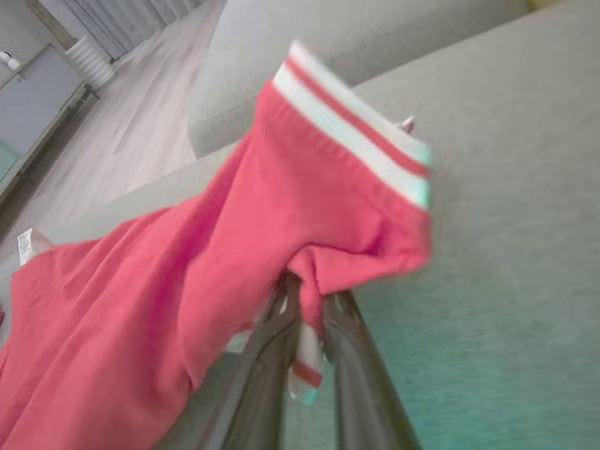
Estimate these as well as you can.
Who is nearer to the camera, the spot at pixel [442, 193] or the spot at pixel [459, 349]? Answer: spot at pixel [459, 349]
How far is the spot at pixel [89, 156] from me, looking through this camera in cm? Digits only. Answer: 186.8
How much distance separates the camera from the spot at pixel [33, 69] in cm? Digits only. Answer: 219.8
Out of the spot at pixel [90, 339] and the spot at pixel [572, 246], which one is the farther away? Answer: spot at pixel [90, 339]
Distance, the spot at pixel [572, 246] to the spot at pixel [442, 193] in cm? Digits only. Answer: 6.6
